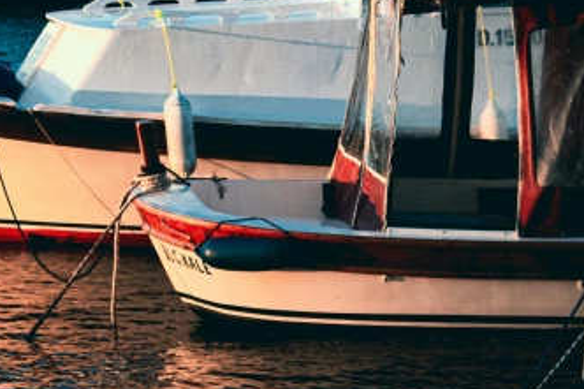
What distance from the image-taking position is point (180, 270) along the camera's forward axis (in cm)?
1425

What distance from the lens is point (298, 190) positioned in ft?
48.9

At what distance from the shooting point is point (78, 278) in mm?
16338

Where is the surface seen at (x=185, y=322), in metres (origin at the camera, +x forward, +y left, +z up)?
(14.83, 0.88, -1.06)

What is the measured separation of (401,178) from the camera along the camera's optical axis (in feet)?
49.4

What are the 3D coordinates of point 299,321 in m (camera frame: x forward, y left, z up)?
(13.91, -0.06, -0.98)

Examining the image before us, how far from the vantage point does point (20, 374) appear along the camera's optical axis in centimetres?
1364

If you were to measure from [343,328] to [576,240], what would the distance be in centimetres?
200

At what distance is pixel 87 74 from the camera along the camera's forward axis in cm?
1687

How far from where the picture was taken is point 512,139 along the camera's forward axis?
14858 mm

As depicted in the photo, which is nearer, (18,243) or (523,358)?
(523,358)

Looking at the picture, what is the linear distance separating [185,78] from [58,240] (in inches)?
79.3

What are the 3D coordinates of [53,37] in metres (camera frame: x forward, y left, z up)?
(17.47, 2.31, 1.52)

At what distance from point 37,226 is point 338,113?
312 centimetres

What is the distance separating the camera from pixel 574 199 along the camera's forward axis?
1321cm

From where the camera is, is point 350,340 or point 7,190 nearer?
point 350,340

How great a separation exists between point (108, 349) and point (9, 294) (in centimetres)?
204

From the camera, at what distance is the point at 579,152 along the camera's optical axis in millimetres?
13218

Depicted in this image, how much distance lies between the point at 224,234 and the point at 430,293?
1.61m

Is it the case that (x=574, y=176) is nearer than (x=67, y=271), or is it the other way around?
(x=574, y=176)

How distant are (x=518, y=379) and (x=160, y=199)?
3232mm
